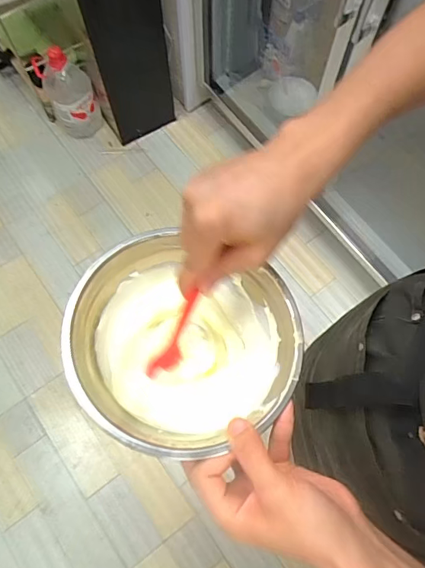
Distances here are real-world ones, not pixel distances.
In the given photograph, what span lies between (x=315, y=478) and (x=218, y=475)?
0.07 metres

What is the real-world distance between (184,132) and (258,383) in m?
1.45

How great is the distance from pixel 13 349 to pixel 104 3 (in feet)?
3.52

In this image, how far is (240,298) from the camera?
0.43 meters

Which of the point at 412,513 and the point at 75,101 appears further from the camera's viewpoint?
the point at 75,101

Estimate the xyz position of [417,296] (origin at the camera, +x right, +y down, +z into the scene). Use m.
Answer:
(0.212, 0.013, 0.450)

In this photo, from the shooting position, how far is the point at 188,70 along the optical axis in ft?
5.09

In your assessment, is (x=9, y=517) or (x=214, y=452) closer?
(x=214, y=452)

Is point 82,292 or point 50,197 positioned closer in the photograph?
point 82,292

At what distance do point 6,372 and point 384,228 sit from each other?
4.684 feet

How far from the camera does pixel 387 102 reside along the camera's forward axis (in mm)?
304

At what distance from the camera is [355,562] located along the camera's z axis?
0.916 ft

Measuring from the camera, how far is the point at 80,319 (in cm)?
35.7

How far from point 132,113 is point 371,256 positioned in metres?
0.99

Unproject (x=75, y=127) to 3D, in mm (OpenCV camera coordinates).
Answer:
(-511, -582, 1626)

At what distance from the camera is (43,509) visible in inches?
48.70

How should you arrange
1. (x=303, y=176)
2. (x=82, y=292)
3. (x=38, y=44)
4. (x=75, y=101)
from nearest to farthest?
(x=303, y=176) < (x=82, y=292) < (x=75, y=101) < (x=38, y=44)

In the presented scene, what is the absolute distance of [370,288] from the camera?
4.747ft

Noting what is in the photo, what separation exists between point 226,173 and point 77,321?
0.552 ft

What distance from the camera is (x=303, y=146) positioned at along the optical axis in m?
0.30

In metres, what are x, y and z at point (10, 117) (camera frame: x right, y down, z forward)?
(-0.790, -0.653, 1.708)

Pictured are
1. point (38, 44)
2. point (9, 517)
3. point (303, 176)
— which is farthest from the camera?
point (38, 44)

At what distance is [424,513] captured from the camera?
38.2cm
